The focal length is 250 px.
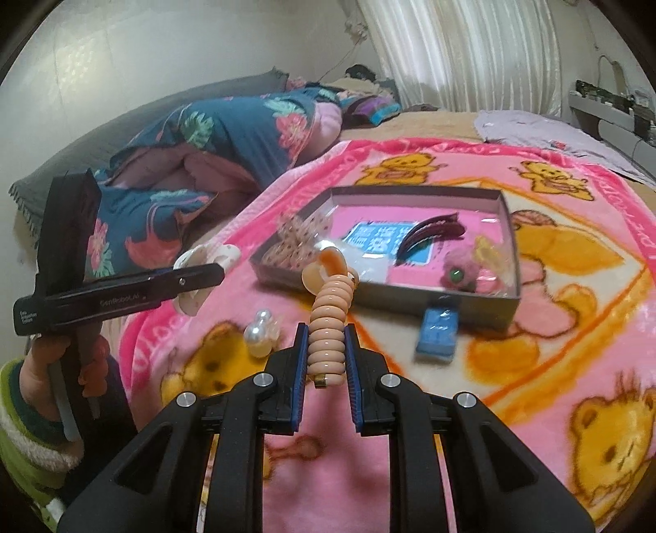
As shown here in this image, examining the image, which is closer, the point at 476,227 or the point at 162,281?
the point at 162,281

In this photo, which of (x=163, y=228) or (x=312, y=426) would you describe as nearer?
(x=312, y=426)

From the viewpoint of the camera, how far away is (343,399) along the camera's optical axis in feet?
0.57

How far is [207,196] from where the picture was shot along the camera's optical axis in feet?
1.82

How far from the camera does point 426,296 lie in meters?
0.20

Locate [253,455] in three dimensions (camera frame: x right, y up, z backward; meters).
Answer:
(-0.017, -0.044, -0.046)

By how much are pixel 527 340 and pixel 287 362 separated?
0.686ft

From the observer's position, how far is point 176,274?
159 mm

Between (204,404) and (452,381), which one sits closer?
(204,404)

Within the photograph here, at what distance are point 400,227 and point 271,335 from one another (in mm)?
228

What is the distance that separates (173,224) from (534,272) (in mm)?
635

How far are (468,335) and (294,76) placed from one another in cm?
235.7

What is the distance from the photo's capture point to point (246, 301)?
307 mm

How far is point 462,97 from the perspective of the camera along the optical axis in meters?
1.81

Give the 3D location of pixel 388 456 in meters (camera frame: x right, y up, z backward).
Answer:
(0.042, -0.125, -0.130)

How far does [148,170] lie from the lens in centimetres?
54.2

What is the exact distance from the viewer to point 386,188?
1.305 ft

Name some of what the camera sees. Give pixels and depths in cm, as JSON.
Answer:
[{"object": "dark red clip", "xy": [431, 232], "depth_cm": 28.7}, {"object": "peach ribbed hair clip", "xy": [328, 324], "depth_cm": 11.3}, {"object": "folded floral quilt", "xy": [205, 140], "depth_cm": 48.0}, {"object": "small blue box", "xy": [439, 334], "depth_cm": 17.5}, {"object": "tray", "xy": [472, 301], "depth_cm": 17.9}]
